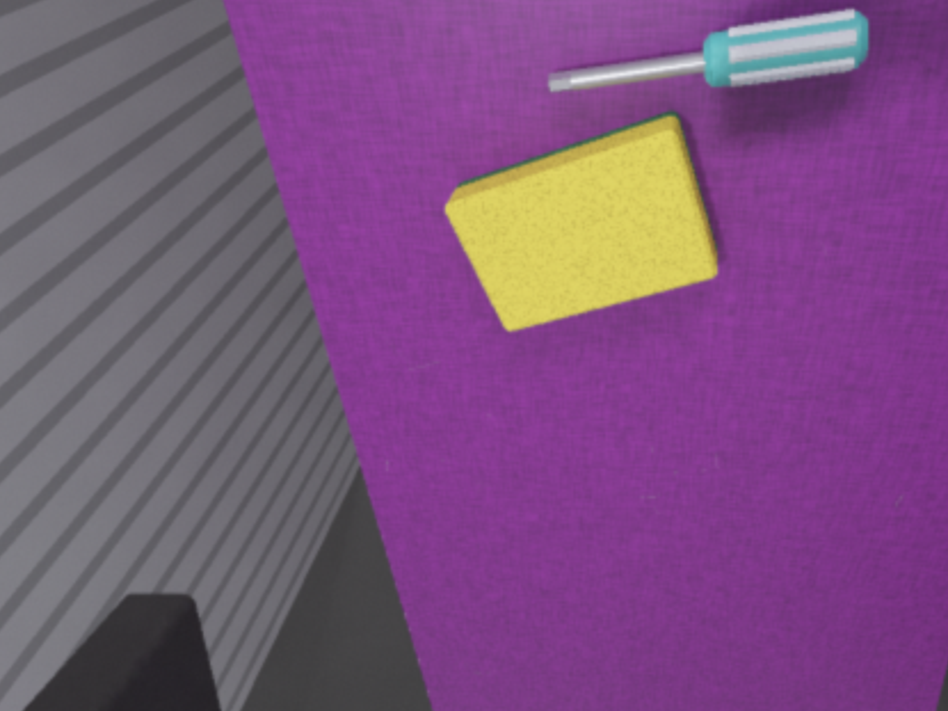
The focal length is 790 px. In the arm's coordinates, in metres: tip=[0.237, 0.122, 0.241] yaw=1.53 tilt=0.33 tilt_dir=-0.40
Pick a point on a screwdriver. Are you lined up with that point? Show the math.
Screwdriver: at (745, 56)
Where the gripper would land: (678, 1)
Error right in the picture ≈ 0.029 m
Error up in the picture ≈ -0.013 m
Picture right, in the arm's axes = (cos(yaw), sin(yaw)) = (cos(1.53), sin(1.53)) = (0.041, 0.999)
Picture up, in the arm's axes = (-sin(yaw), cos(yaw)) = (-0.999, 0.041)
Move = error right × picture right + error up × picture up = 0.029 × (0.041, 0.999) + (-0.013) × (-0.999, 0.041) = (0.014, 0.028) m
Target = tip + move = (0.237, 0.122) + (0.014, 0.028) = (0.251, 0.150) m
Distance to move = √(0.014² + 0.028²) = 0.031 m
Lined up (within 0.02 m)? 0.031 ≥ 0.02, so no
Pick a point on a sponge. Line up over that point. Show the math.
Sponge: at (588, 225)
Where the gripper would land: (678, 1)
Error right in the picture ≈ -0.032 m
Error up in the picture ≈ -0.085 m
Picture right, in the arm's axes = (cos(yaw), sin(yaw)) = (cos(1.53), sin(1.53)) = (0.041, 0.999)
Picture up, in the arm's axes = (-sin(yaw), cos(yaw)) = (-0.999, 0.041)
Move = error right × picture right + error up × picture up = -0.032 × (0.041, 0.999) + (-0.085) × (-0.999, 0.041) = (0.084, -0.035) m
Target = tip + move = (0.237, 0.122) + (0.084, -0.035) = (0.321, 0.087) m
Distance to move = √(0.084² + (-0.035)²) = 0.091 m
Lined up before the move (within 0.02 m)? 0.091 ≥ 0.02, so no
